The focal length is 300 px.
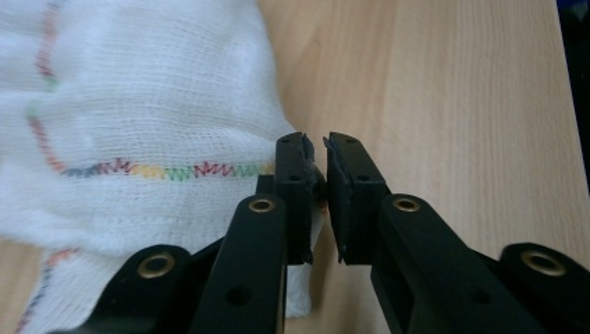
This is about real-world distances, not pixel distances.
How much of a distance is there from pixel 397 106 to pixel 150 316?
127mm

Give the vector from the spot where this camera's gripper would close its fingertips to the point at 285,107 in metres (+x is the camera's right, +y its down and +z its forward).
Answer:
(-0.009, -0.024, 0.036)

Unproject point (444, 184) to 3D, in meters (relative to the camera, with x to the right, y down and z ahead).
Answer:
(0.062, 0.007, 0.124)

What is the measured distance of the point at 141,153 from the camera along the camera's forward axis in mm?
98

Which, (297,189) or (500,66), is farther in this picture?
(500,66)

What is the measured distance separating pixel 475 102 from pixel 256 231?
12.6cm

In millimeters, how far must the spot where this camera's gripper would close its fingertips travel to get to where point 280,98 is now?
49

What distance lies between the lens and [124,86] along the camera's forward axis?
10.2cm

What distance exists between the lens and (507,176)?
0.125 m

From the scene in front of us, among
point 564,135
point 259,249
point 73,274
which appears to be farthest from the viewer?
point 564,135

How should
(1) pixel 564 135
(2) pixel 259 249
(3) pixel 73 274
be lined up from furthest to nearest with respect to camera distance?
(1) pixel 564 135, (3) pixel 73 274, (2) pixel 259 249

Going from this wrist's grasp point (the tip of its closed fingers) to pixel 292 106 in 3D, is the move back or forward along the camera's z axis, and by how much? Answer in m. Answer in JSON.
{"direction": "forward", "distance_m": 0.035}

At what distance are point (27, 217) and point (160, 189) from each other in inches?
2.00

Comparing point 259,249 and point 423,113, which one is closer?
point 259,249

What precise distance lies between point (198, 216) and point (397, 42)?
0.130 meters

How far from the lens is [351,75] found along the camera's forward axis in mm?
148

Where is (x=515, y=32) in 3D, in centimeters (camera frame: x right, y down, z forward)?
(11.4, -7.0, 15.5)

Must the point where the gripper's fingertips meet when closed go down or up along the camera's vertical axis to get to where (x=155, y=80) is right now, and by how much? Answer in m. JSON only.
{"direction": "up", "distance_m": 0.025}

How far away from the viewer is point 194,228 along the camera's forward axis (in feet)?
0.322

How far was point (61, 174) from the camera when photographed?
0.104 m

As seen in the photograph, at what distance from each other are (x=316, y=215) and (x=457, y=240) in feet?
0.158

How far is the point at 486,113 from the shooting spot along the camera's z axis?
13.7cm

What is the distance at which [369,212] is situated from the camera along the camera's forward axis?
78 mm

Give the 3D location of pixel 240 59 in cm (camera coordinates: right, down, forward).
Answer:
(-2.2, -4.4, 12.2)

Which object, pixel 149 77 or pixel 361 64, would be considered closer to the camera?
pixel 149 77

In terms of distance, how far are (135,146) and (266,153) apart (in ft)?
0.140

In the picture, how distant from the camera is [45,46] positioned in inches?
5.39
